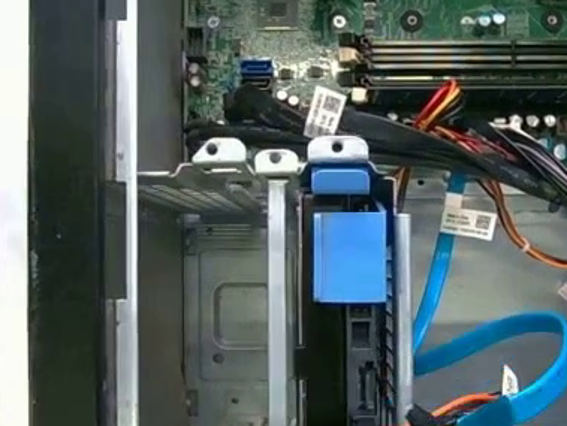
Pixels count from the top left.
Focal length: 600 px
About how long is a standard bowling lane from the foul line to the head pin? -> It is about 18.3 metres, or 60 feet, long.
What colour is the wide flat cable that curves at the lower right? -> The cable is blue.
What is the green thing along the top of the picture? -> It is a computer circuit board.
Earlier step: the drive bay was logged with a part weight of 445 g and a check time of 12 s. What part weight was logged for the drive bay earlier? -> The part weight logged was 445 g.
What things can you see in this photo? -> I can see a circuit board, memory slots, bundles of wires, flat cables, white labels, a metal drive cage and a plastic latch inside a computer case.
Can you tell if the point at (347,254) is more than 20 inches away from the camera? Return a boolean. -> false
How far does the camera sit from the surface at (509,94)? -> approx. 11.3 inches
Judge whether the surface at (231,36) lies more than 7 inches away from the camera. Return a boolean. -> true
